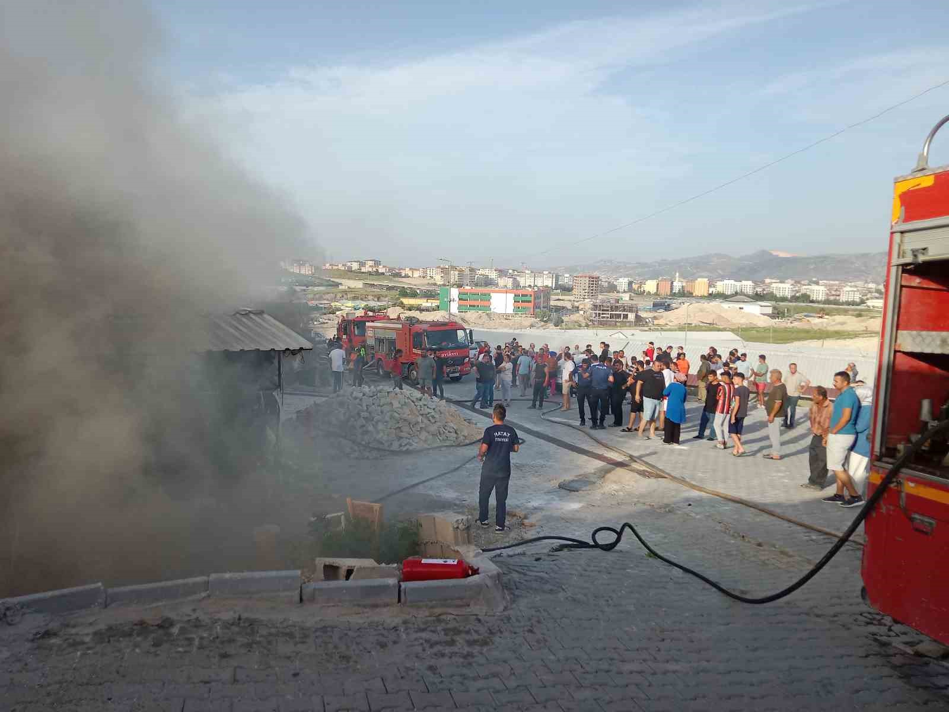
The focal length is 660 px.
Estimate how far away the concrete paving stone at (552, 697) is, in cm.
392.2
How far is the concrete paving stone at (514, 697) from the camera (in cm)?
385.9
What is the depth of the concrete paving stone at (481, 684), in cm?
395.9
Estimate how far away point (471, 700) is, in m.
3.809
